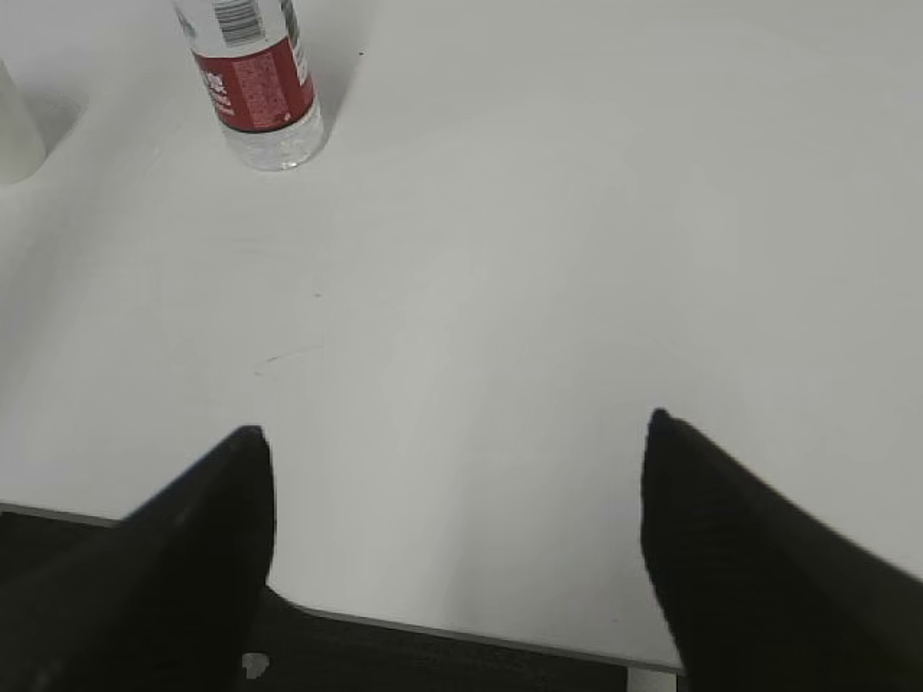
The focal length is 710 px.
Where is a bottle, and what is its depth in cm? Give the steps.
Location: (255, 80)
Endpoints: (206, 91), (308, 64)
Size in pixels = sqrt((308 - 206)^2 + (91 - 64)^2) = 106 px
Physical size ≈ 6.0 cm
Distance = focal length * physical size / size in pixels = 710 * 6.0 / 106 = 40.2 cm
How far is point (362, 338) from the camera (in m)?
0.381
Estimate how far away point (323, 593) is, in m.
0.307
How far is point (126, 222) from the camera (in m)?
0.434
